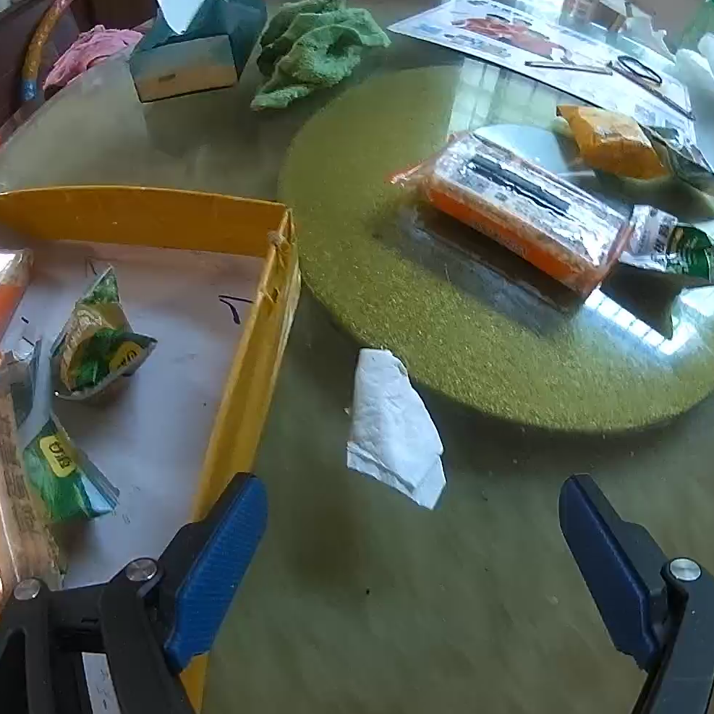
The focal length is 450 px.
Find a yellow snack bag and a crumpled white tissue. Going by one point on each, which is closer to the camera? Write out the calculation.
Yellow snack bag: at (614, 145), depth ~ 24.9 cm
Crumpled white tissue: at (393, 419), depth ~ 16.2 cm
Comparison: 16.2 < 24.9
Closer: crumpled white tissue
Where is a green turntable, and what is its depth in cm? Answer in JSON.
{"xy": [419, 318], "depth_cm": 20.7}
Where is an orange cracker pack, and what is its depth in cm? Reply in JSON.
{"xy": [527, 210], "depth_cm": 20.9}
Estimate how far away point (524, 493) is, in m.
0.193
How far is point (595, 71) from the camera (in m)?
0.364
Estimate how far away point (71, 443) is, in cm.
12.5
